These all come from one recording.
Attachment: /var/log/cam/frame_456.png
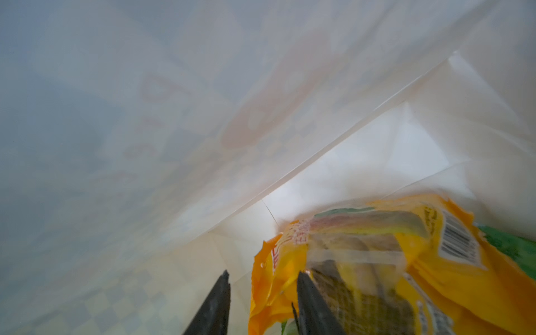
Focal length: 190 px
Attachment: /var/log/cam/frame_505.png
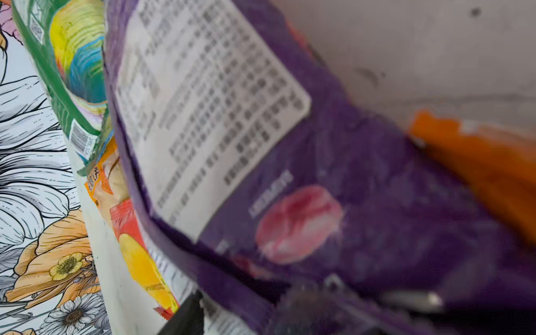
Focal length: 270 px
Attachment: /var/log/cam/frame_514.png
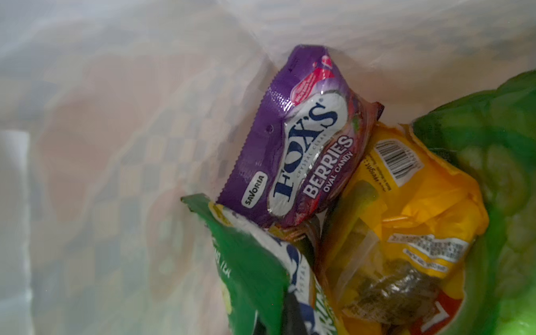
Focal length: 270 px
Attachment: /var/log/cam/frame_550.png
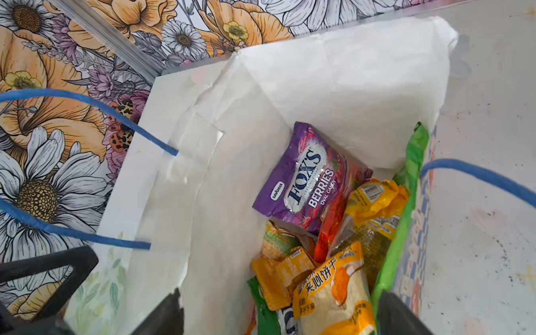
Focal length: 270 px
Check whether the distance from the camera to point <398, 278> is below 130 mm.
No
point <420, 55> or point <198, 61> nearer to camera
Point <420, 55>
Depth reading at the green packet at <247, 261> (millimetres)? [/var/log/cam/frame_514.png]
Around 94 mm
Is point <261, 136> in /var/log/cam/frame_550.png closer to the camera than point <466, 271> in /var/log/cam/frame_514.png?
No
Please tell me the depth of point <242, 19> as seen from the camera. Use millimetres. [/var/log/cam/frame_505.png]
Around 63 mm
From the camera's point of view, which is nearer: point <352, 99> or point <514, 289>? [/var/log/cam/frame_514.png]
Point <514, 289>
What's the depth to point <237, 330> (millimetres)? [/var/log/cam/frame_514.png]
Around 88 mm
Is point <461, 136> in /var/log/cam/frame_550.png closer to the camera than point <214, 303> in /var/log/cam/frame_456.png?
No
